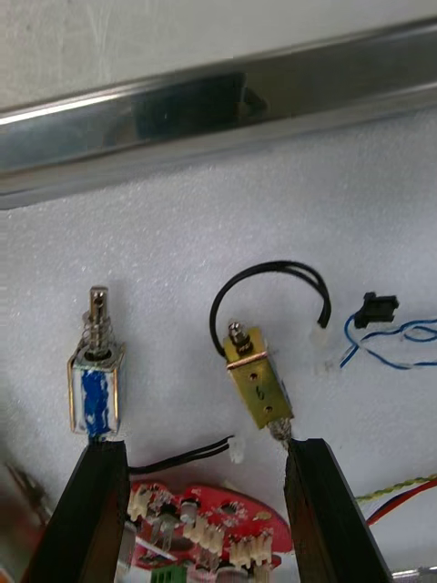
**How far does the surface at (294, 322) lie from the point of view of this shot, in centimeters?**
12.4 centimeters.

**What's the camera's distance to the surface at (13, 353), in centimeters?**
12.3 centimeters.

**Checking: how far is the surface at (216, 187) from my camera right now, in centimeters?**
10.4 centimeters.

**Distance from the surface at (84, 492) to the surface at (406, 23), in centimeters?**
12.0 centimeters.

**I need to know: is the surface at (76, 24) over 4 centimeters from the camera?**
Yep.

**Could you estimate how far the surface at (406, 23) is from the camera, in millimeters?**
67 millimeters.

